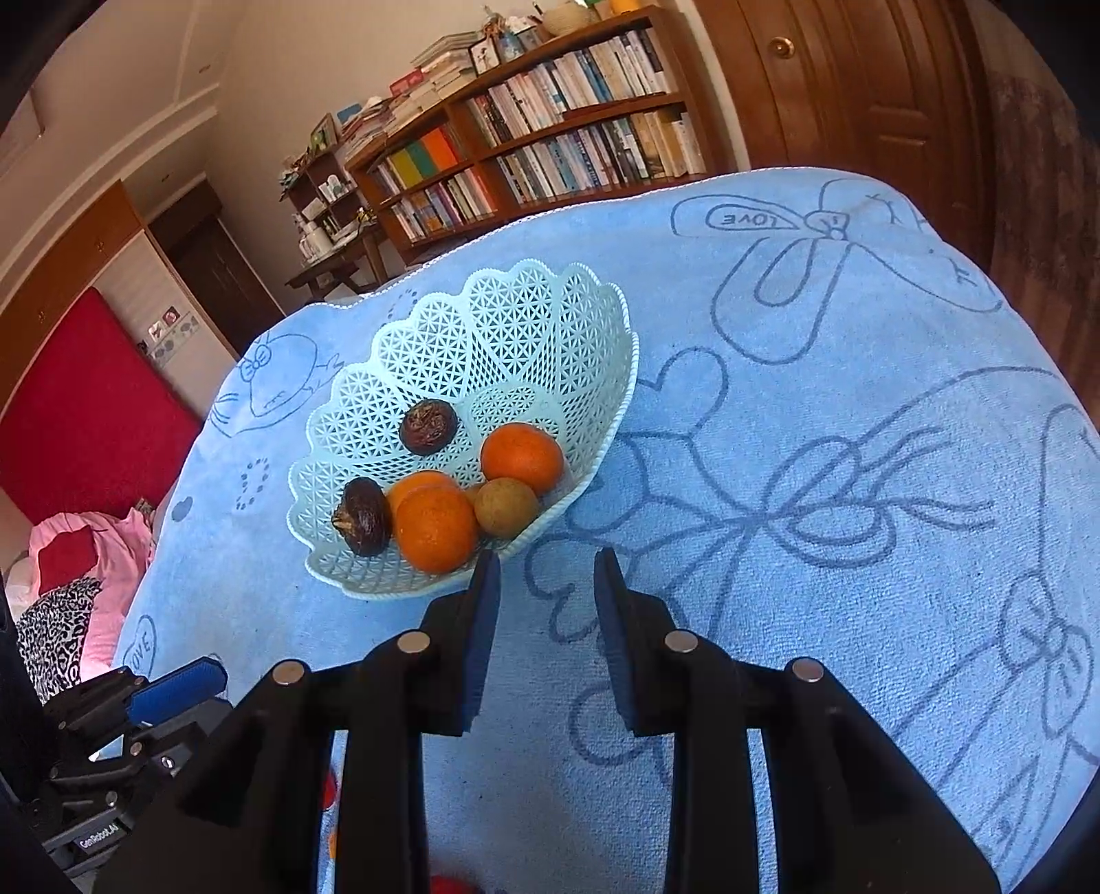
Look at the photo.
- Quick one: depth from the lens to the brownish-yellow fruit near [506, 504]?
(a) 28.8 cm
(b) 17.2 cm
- b
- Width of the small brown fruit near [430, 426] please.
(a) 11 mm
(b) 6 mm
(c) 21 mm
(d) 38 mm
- d
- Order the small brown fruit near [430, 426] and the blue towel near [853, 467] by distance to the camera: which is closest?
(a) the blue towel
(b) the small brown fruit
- a
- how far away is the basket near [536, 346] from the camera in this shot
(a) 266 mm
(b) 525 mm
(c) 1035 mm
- a
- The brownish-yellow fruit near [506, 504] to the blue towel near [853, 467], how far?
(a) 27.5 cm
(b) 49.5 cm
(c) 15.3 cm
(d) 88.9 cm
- c
